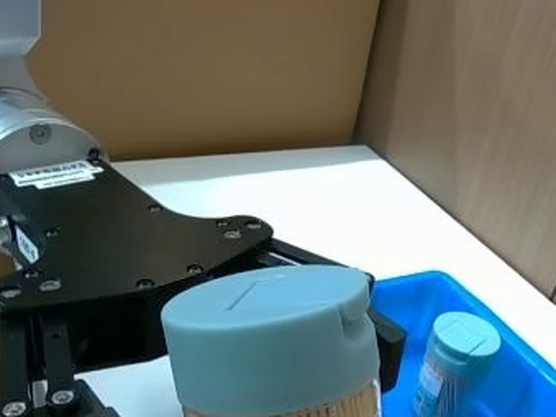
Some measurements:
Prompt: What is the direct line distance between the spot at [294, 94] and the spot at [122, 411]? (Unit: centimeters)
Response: 52.2 centimeters

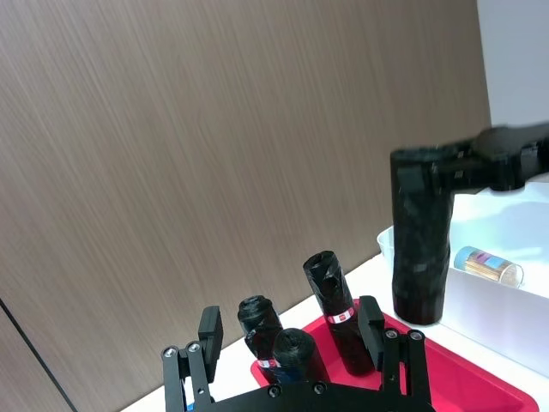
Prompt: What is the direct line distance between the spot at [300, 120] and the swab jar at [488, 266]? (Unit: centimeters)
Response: 37.0 centimeters

